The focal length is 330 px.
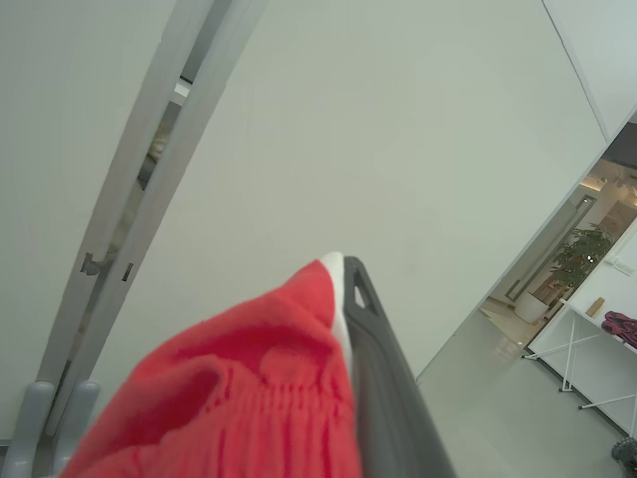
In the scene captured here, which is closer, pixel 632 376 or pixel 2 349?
pixel 2 349

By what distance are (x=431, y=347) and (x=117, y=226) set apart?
0.890m

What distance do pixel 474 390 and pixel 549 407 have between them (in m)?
0.817

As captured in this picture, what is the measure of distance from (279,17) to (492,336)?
3.422 meters

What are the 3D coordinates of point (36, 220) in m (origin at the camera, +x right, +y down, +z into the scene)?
(-0.391, -0.026, 0.454)

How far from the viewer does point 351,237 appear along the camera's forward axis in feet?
2.166

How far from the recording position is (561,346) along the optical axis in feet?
9.208

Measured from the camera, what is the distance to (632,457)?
5.947 feet

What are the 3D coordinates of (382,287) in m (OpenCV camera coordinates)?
(0.153, 0.116, 0.762)

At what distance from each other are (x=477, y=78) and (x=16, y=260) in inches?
31.42

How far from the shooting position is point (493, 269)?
2.976 ft

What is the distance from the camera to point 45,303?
0.505m

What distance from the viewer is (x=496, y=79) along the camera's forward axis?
60.5 cm

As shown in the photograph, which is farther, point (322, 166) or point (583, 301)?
point (583, 301)

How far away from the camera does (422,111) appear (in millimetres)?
580

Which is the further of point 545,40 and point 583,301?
point 583,301

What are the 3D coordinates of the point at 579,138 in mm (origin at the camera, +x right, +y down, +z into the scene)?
(644, -250, 774)

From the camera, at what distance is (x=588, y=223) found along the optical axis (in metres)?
3.356

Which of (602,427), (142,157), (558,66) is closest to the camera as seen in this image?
(142,157)

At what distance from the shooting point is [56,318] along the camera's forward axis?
1.711 feet

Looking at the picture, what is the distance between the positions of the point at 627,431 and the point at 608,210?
2185 mm

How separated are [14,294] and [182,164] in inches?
12.55

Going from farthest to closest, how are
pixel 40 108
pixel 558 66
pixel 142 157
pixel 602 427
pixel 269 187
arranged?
pixel 602 427 → pixel 558 66 → pixel 269 187 → pixel 142 157 → pixel 40 108
